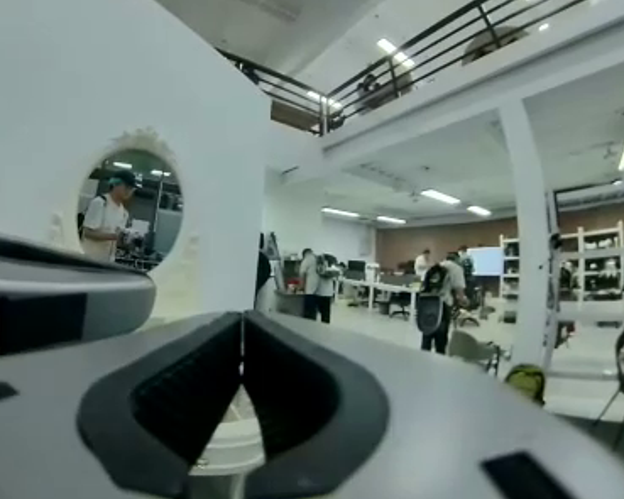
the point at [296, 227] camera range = 4815 millimetres
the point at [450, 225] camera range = 6017 millimetres
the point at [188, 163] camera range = 1000 millimetres
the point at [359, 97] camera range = 3269 millimetres
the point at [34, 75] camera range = 478 millimetres
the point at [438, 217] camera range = 6320 millimetres
